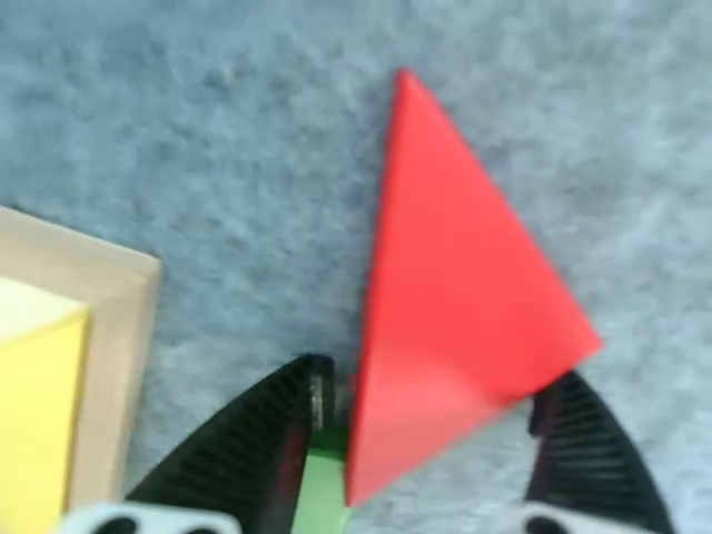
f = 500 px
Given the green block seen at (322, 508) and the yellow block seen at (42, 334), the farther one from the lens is the green block.
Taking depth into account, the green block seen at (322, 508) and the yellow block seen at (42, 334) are 3.0 inches apart.
